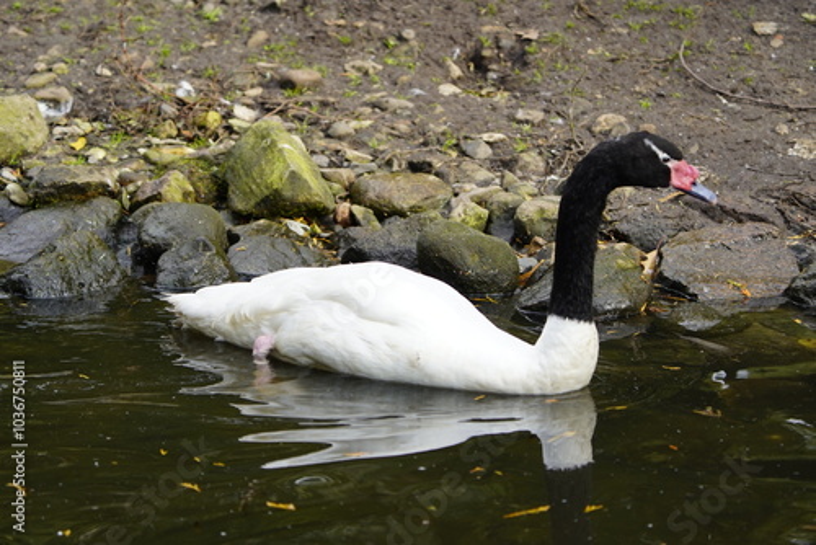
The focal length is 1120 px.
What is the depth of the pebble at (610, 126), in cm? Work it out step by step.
Opposite edges: (589, 126), (630, 126)
Actual span ~ 38.0 cm
Span in the image = 630 - 589 = 41 px
Distance = focal length * actual span / span in the image = 1120 * 38.0 / 41 = 1038.0 cm
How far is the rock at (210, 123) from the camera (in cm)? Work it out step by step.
Opposite edges: (193, 121), (223, 121)
Actual span ~ 27.6 cm
Span in the image = 223 - 193 = 30 px
Distance = focal length * actual span / span in the image = 1120 * 27.6 / 30 = 1030.4 cm
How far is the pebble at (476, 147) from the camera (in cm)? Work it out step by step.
Opposite edges: (460, 149), (491, 149)
Actual span ~ 28.2 cm
Span in the image = 491 - 460 = 31 px
Distance = focal length * actual span / span in the image = 1120 * 28.2 / 31 = 1018.8 cm
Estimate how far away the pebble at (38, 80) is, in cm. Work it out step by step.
Opposite edges: (24, 84), (57, 76)
Actual span ~ 32.9 cm
Span in the image = sqrt((57 - 24)**2 + (84 - 76)**2) = 34 px
Distance = focal length * actual span / span in the image = 1120 * 32.9 / 34 = 1083.8 cm
